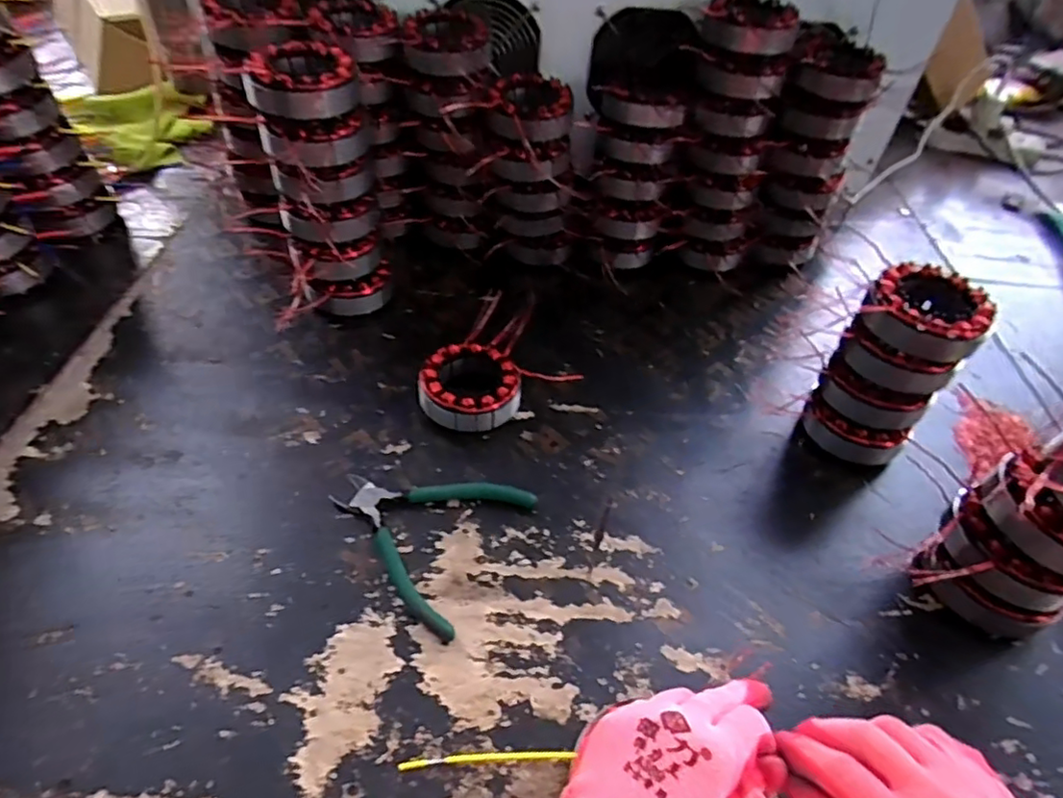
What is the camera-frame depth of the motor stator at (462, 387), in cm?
56.0
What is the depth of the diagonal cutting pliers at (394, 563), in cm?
47.0
